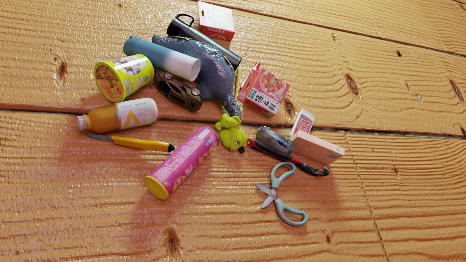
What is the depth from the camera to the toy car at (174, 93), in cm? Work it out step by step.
Opposite edges: (153, 76), (202, 104)
Physical size parallel to the image plane ~ 15.5 cm
Size in the image = sqrt((202 - 153)**2 + (104 - 76)**2) = 56 px
Focal length ~ 330 px
Distance from the camera = focal length * physical size / size in the image = 330 * 15.5 / 56 = 91.3 cm
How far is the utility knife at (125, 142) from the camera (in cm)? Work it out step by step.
Opposite edges: (88, 137), (175, 148)
Physical size parallel to the image plane ~ 21.4 cm
Size in the image = sqrt((175 - 88)**2 + (148 - 137)**2) = 88 px
Distance from the camera = focal length * physical size / size in the image = 330 * 21.4 / 88 = 80.2 cm
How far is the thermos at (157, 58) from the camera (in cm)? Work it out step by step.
Opposite edges: (125, 42), (199, 72)
Physical size parallel to the image plane ~ 22.2 cm
Size in the image = sqrt((199 - 125)**2 + (72 - 42)**2) = 80 px
Distance from the camera = focal length * physical size / size in the image = 330 * 22.2 / 80 = 91.6 cm
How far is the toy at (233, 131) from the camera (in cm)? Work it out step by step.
Opposite edges: (224, 113), (240, 152)
Physical size parallel to the image plane ~ 11.8 cm
Size in the image = sqrt((240 - 224)**2 + (152 - 113)**2) = 42 px
Distance from the camera = focal length * physical size / size in the image = 330 * 11.8 / 42 = 92.7 cm
